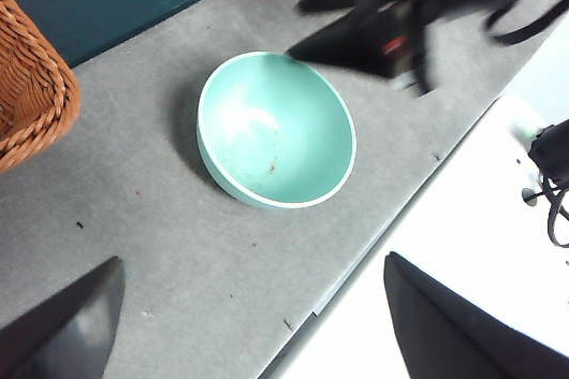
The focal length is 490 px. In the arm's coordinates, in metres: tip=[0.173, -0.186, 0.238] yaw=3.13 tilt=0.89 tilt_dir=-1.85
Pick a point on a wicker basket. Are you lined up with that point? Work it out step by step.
Wicker basket: at (1, 91)
Where the gripper would land, going straight down: (148, 354)
Gap right in the image ~ -0.114 m
Gap up in the image ~ 0.152 m
Image right, in the arm's axes = (cos(yaw), sin(yaw)) = (cos(3.13), sin(3.13)) = (-1.000, 0.012)
Image up, in the arm's axes = (-sin(yaw), cos(yaw)) = (-0.012, -1.000)
Move = gap right * image right + gap up * image up = -0.114 * (-1.000, 0.012) + 0.152 * (-0.012, -1.000) = (0.112, -0.153) m
Goal = tip + move = (0.173, -0.186) + (0.112, -0.153) = (0.285, -0.339) m
Length of the move = sqrt(0.112**2 + (-0.153)**2) = 0.190 m
Lined up (within 0.02 m)? 0.190 >= 0.02, so no
